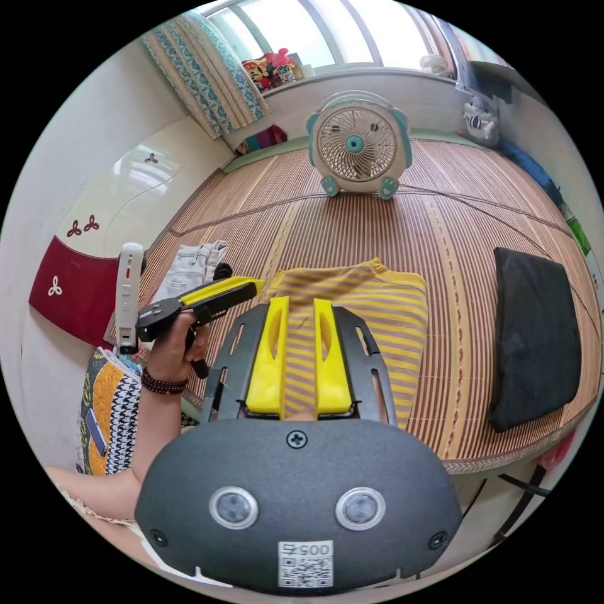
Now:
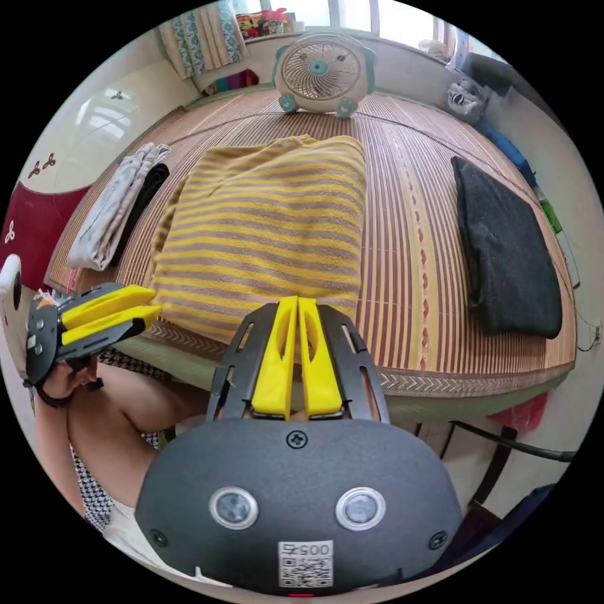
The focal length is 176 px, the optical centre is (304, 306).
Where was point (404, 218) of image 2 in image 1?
[449, 340]
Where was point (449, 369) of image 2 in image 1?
[465, 457]
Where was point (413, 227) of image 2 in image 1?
[455, 348]
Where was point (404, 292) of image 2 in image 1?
[441, 409]
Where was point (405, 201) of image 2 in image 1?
[452, 318]
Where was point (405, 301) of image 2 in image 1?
[441, 416]
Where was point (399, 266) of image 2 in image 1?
[440, 389]
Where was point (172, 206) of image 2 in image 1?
hidden
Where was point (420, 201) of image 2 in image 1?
[464, 314]
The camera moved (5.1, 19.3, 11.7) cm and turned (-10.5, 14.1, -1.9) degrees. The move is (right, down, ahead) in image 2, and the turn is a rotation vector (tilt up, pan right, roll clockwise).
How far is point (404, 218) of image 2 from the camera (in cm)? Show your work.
In image 1: (449, 340)
Lens distortion: too large to triangulate
Estimated depth ≈ 28.8 cm
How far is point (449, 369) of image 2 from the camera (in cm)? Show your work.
In image 1: (465, 457)
Lens distortion: too large to triangulate
Estimated depth ≈ 21.7 cm
